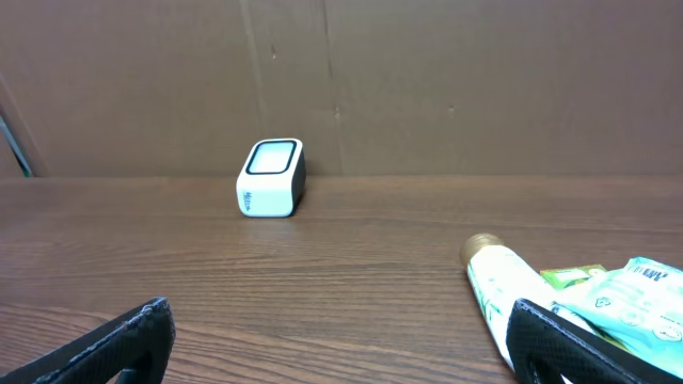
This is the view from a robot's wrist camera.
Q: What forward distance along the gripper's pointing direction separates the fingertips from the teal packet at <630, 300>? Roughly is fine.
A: approx. 4 inches
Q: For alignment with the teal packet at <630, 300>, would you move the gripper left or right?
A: right
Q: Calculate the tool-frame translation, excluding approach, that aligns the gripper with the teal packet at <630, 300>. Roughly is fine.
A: 8 inches right, 4 inches down
